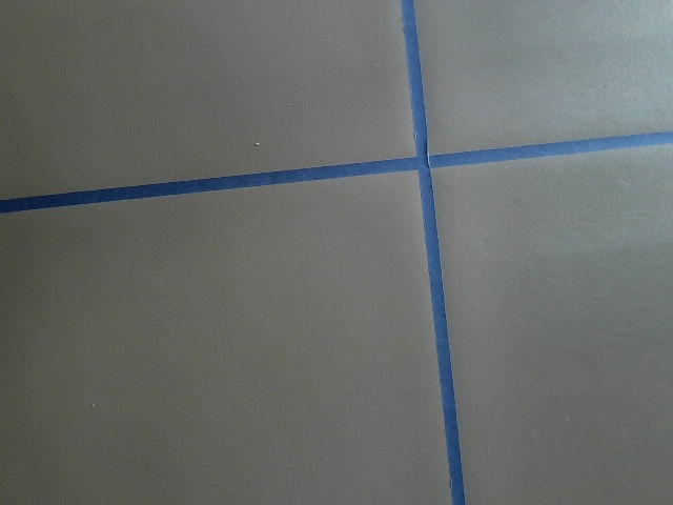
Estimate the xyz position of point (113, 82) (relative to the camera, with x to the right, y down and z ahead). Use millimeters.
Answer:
(-176, -142, 391)

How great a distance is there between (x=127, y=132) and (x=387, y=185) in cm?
21.0

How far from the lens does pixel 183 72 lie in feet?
1.285

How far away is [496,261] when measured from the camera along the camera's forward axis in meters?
0.395

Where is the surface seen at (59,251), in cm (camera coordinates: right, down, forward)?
(-21.8, -0.8, 39.0)

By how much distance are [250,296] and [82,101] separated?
20.3 cm

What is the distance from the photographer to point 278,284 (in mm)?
393

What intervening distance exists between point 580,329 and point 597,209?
97mm

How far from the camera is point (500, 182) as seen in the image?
395mm

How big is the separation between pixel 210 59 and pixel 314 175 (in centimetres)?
12.3

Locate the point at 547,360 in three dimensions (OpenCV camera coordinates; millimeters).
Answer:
(169, 79, 395)

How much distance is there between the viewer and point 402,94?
0.394 m

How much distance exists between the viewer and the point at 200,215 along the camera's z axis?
1.285 feet

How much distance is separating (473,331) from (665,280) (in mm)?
160

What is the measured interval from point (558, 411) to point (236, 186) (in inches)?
12.35

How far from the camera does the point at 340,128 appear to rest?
1.291ft

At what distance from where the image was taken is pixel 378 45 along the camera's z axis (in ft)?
1.292

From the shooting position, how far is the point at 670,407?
39.7 cm
